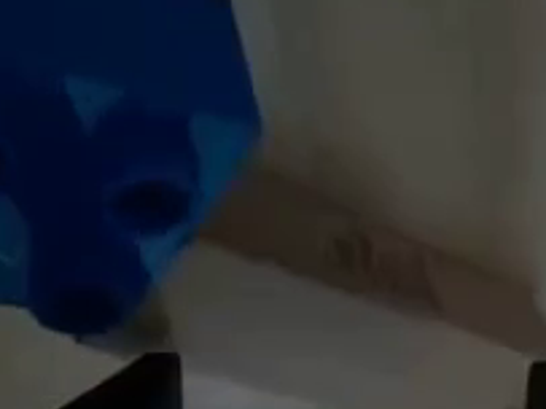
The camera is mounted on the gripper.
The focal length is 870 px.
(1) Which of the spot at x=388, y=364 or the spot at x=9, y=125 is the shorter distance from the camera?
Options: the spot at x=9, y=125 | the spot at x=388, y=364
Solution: the spot at x=9, y=125
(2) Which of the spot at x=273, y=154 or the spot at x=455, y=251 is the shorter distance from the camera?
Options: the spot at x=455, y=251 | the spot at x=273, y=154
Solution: the spot at x=273, y=154
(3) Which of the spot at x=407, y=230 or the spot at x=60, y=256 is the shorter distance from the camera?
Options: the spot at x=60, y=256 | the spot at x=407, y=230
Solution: the spot at x=60, y=256
